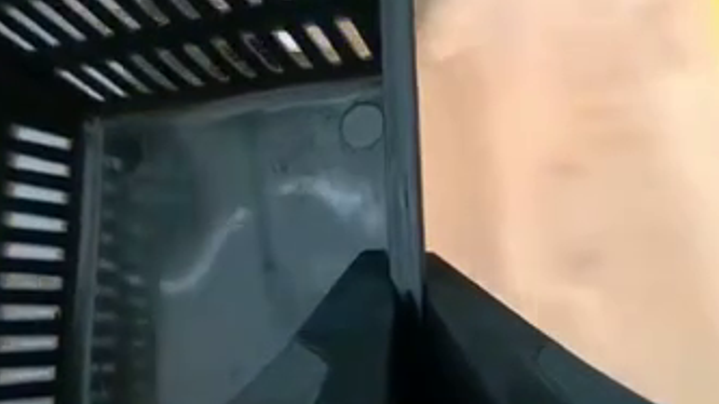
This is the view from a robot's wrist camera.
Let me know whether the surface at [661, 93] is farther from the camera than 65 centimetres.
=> no
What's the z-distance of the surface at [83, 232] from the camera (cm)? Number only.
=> 17.5
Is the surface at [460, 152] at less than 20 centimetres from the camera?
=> no
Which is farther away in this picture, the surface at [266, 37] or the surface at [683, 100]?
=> surface at [683, 100]
